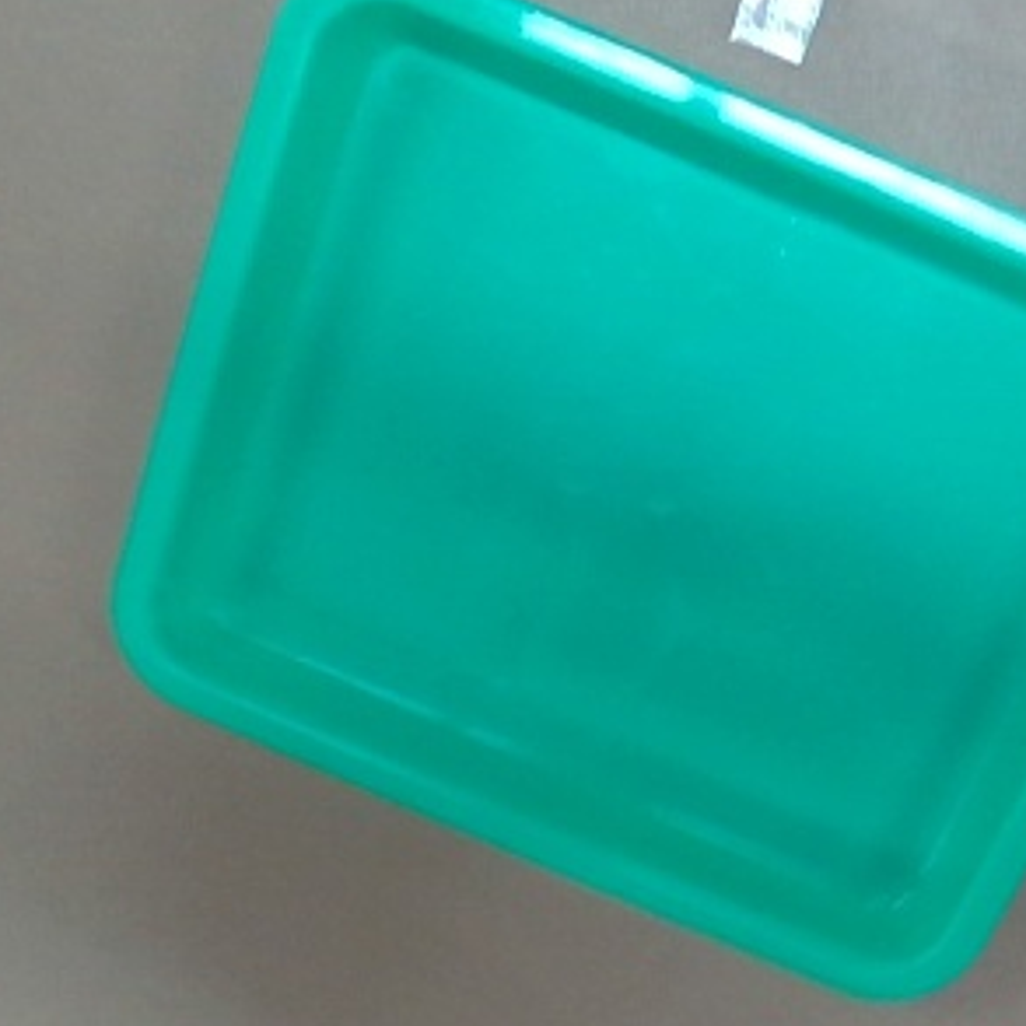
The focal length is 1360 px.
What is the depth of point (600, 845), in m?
0.502
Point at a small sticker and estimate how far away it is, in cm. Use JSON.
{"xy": [786, 1], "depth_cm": 42.0}
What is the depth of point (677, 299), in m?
0.454
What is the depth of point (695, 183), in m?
0.441
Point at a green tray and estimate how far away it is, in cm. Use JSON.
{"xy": [677, 618], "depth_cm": 49.2}
